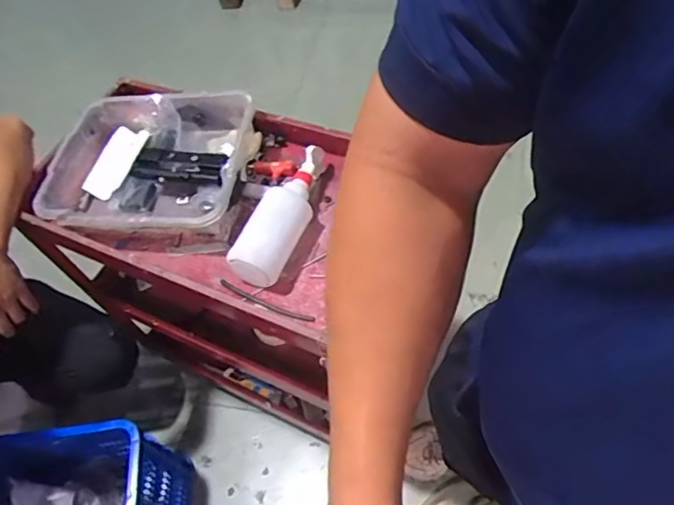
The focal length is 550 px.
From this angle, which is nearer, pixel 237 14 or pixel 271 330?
pixel 271 330

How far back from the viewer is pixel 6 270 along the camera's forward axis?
879mm

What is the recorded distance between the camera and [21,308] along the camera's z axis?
0.900 metres

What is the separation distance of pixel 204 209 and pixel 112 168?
0.277 meters

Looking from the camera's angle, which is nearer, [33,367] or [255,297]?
[255,297]

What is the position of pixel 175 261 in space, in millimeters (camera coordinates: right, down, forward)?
(-256, 14, 876)

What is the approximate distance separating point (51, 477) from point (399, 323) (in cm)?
118.4

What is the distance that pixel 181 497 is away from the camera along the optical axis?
1.245 m

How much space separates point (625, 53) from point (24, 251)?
46.85 inches

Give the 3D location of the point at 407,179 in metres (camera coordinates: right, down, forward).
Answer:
(0.040, -0.041, 0.314)

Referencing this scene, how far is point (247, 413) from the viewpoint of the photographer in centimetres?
140.2

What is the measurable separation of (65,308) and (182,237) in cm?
45.7

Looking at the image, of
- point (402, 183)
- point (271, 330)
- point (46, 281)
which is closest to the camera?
point (402, 183)

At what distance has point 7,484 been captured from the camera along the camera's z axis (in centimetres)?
117.6

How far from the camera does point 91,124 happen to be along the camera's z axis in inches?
39.91

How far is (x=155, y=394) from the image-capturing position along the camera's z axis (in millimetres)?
1449

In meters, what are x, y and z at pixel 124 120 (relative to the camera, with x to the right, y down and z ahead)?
(-0.391, -0.243, 1.021)

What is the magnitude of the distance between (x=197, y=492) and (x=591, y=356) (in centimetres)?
124.3

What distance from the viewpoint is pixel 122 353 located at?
4.145 ft

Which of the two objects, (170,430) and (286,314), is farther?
(170,430)

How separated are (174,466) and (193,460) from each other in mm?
128

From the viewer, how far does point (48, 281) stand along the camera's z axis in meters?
1.178

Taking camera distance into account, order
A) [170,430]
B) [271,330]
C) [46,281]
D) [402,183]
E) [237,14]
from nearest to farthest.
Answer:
[402,183], [271,330], [46,281], [170,430], [237,14]
